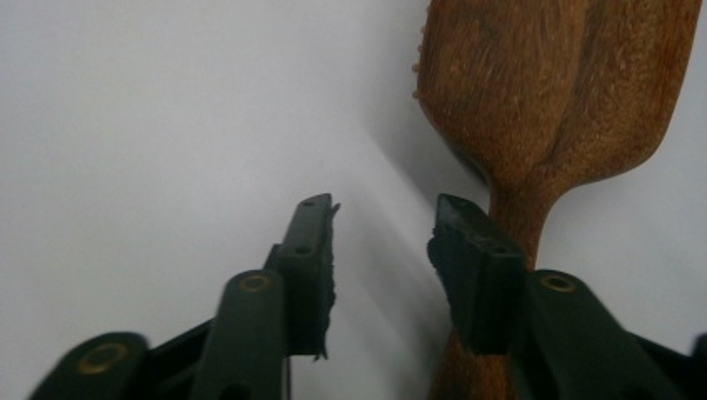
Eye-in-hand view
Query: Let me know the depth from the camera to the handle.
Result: 4.4 inches
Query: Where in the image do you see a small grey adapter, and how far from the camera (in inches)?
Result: no small grey adapter visible
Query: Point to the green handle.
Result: green handle not found
